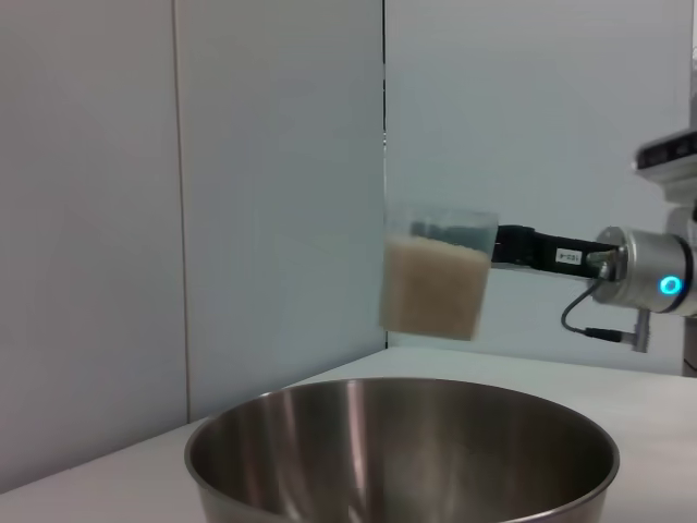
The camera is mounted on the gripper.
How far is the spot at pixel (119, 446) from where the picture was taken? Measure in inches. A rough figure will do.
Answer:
Roughly 24 in.
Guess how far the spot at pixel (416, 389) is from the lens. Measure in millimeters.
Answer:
Roughly 450 mm.
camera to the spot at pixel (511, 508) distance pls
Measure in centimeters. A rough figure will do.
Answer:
Roughly 39 cm.
